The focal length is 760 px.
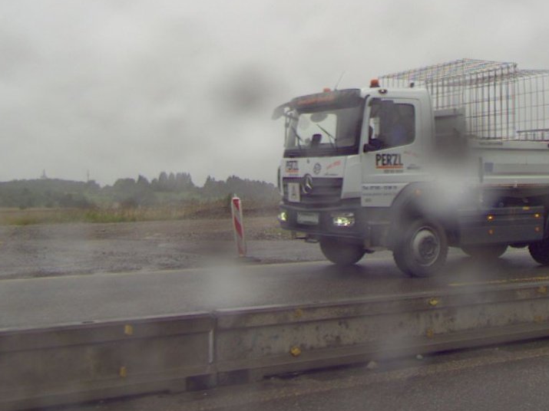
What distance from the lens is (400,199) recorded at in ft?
38.5

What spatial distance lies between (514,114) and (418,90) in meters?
2.11

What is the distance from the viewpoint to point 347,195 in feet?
41.5

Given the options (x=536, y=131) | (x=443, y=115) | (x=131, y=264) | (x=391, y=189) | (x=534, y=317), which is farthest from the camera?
(x=536, y=131)

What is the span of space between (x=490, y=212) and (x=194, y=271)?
504 cm

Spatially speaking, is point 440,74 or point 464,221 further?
point 440,74

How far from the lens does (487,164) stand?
1253cm

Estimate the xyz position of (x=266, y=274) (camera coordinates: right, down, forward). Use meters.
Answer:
(-0.10, 0.97, 11.14)

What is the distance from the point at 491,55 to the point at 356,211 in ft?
10.9

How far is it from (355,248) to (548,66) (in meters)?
4.58

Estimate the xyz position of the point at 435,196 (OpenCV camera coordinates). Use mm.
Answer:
(2547, -137, 11869)

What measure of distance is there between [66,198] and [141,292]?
35.7 inches

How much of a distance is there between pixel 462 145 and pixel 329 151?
7.08 feet

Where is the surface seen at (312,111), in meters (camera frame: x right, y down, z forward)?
(0.65, -1.54, 12.80)

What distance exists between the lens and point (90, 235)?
19.1 ft

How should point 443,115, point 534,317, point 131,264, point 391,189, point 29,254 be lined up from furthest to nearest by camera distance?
point 443,115 > point 391,189 > point 534,317 > point 131,264 > point 29,254

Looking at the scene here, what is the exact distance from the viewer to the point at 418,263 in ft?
39.9

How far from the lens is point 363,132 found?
39.0 feet

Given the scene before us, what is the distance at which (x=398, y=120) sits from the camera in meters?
13.6

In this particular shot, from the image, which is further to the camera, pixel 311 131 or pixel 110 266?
pixel 311 131

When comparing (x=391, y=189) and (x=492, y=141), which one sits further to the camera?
(x=492, y=141)

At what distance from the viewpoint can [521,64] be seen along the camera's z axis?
1306cm

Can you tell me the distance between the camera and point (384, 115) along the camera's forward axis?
1186 centimetres
